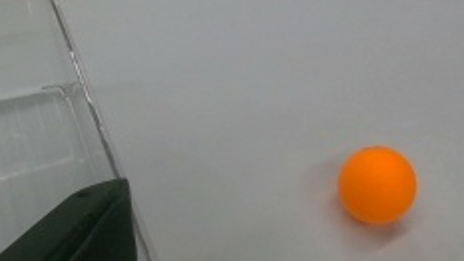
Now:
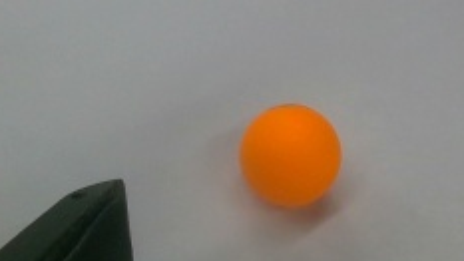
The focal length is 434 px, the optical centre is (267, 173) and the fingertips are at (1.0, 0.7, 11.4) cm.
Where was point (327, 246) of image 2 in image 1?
[400, 258]
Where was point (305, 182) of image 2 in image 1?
[386, 206]
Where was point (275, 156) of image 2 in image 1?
[370, 183]
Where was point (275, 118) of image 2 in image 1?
[368, 155]
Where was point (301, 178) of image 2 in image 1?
[388, 202]
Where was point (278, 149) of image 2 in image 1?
[372, 179]
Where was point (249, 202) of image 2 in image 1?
[340, 218]
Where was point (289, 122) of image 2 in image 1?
[379, 159]
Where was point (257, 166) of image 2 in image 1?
[351, 190]
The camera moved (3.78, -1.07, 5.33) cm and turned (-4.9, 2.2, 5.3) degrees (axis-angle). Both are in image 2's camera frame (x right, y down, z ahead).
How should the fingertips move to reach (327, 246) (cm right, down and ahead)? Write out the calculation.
In image 1: (400, 258)
Lens distortion: small
Without the rotation = (400, 258) rotated by (4.9, -2.2, -5.3) degrees = (386, 208)
Shift in x = 386 - 327 = 59 px
Pixels from centre = 386 - 267 = 119 px
Depth = (focal length * move right - pixels from centre * move ahead) / shift = (434 * 3.78 - 119 * 5.33) / 59 = (1640.52 - 634.27) / 59 = 1006.25 / 59 = 17.1 cm
Right of the camera = (x - centre x) * depth / focal length = (327 - 267) * 17.1 / 434 = 2.4 cm
Down from the camera = (y - centre y) * depth / focal length = (246 - 173) * 17.1 / 434 = 2.9 cm
From the fingertips = (right, down, depth) - fingertips = (2.4, 2.9, 17.1) - (1.0, 0.7, 11.4) = (1.4, 2.2, 5.7) cm
Between the fingers? no
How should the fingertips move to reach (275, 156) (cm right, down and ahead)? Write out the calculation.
In image 1: (370, 183)
Lens distortion: small
Without the rotation = (370, 183) rotated by (4.9, -2.2, -5.3) degrees = (352, 137)
Shift in x = 352 - 275 = 77 px
Pixels from centre = 352 - 267 = 85 px
Depth = (focal length * move right - pixels from centre * move ahead) / shift = (434 * 3.78 - 85 * 5.33) / 77 = (1640.52 - 453.05) / 77 = 1187.47 / 77 = 15.4 cm
Right of the camera = (x - centre x) * depth / focal length = (275 - 267) * 15.4 / 434 = 0.3 cm
Down from the camera = (y - centre y) * depth / focal length = (156 - 173) * 15.4 / 434 = -0.6 cm
From the fingertips = (right, down, depth) - fingertips = (0.3, -0.6, 15.4) - (1.0, 0.7, 11.4) = (-0.7, -1.3, 4.0) cm
Between the fingers? no
